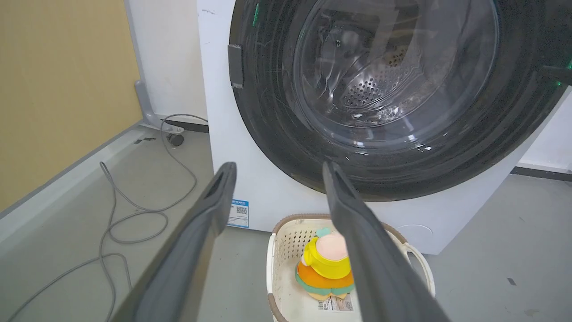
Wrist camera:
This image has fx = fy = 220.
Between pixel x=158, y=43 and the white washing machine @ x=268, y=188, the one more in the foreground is the white washing machine @ x=268, y=188.
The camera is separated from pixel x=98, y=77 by 0.732 m.
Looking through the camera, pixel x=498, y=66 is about 0.320 m away.
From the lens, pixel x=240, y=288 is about 0.510 m away.
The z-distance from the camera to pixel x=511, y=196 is 0.845 m.
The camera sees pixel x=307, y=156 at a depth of 0.421 m.
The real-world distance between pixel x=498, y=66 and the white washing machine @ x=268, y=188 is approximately 0.467 m.
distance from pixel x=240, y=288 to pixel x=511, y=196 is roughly 1.090 m
